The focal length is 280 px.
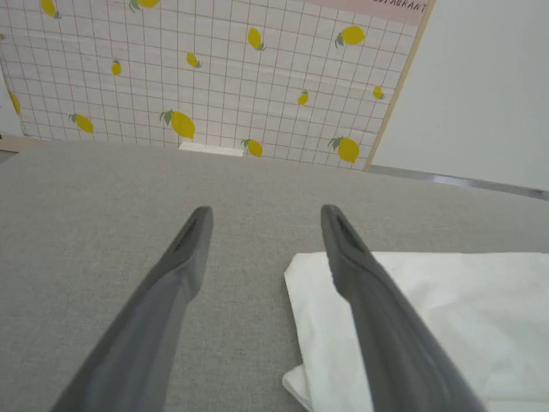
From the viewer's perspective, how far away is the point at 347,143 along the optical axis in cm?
102.8

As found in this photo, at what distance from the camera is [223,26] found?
2.583 feet

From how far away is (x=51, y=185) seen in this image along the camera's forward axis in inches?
13.63

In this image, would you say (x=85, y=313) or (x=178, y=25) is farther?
(x=178, y=25)

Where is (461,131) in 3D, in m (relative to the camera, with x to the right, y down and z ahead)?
(0.781, -0.314, 1.198)

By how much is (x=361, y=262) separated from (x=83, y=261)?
27.3 centimetres

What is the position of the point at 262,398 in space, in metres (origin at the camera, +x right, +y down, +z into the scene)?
(-0.009, 0.138, 0.203)

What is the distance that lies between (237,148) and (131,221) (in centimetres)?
74.4

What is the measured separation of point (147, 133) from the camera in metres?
0.973

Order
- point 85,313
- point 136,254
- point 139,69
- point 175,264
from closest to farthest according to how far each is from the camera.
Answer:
point 175,264 < point 85,313 < point 136,254 < point 139,69

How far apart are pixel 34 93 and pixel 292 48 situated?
34.54 inches

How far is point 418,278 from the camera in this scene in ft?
1.033

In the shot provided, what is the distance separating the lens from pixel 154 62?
2.734 ft

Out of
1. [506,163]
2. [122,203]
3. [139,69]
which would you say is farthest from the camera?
[506,163]

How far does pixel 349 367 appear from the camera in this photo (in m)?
0.228

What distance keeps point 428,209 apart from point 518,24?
1.028m

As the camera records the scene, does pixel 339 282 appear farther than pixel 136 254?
No

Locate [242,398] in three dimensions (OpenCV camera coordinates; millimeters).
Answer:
(-23, 137, 200)

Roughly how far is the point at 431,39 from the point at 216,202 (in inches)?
41.39

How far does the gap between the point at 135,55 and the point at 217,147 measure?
1.260ft

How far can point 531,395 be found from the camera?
0.779 feet

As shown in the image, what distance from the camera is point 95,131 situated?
95.9 centimetres

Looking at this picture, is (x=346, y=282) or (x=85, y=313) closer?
(x=346, y=282)
